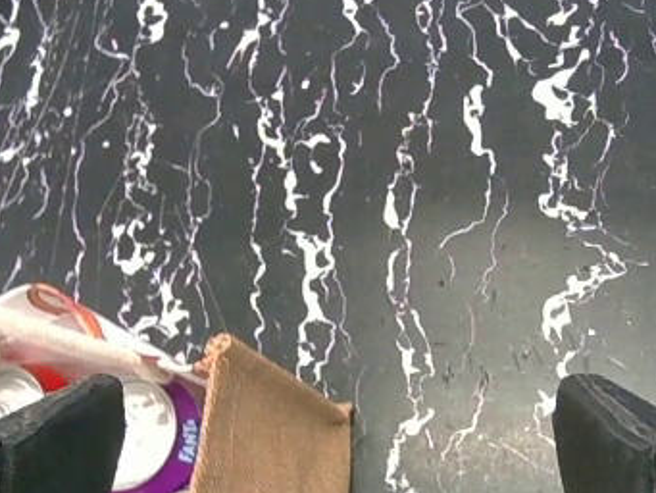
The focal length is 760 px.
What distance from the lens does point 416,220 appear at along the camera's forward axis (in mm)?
485

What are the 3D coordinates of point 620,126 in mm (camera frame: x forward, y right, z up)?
(472, 185, 76)

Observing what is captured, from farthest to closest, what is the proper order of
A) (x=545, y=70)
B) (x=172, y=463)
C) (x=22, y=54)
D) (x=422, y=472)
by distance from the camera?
(x=22, y=54)
(x=545, y=70)
(x=422, y=472)
(x=172, y=463)

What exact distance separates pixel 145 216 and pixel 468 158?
227mm

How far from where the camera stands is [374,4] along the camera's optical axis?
560mm

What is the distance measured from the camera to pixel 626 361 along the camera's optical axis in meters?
0.417

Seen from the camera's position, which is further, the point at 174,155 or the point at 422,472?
the point at 174,155

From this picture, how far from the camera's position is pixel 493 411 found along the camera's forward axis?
426 mm

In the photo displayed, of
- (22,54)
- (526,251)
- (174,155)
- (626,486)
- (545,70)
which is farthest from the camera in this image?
(22,54)

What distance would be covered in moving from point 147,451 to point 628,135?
339 mm

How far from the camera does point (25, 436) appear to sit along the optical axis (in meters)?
0.109

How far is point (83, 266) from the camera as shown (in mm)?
539

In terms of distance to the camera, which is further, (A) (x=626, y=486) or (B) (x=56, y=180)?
(B) (x=56, y=180)

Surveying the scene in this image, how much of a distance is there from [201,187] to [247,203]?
0.038 metres

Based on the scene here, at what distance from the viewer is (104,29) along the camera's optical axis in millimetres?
620

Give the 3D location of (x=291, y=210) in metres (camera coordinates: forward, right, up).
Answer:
(0.512, -0.024, 0.023)

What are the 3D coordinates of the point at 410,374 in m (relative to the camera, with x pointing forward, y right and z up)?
(0.448, 0.050, -0.077)

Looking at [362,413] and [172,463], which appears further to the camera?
[362,413]

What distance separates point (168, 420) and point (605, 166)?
301 mm

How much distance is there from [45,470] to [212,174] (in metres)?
0.435

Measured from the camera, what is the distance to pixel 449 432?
1.406 feet

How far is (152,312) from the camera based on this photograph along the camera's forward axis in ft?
1.675

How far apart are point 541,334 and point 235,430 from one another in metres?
0.203
